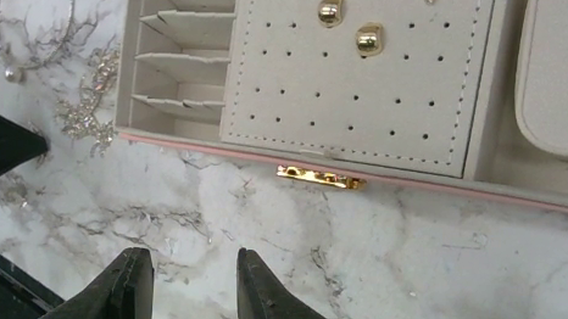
Query: A vertical line sweeps across the photo from right to left. Which does it reach last, the tiny gold earring at (328,12) or the marble at (433,270)?
1: the tiny gold earring
2: the marble
Result: 1
Query: To push the marble at (433,270) toward the tiny gold earring at (328,12), which side of the marble at (433,270) does my hand go on, right or left, from the camera's view?
1: right
2: left
Result: 1
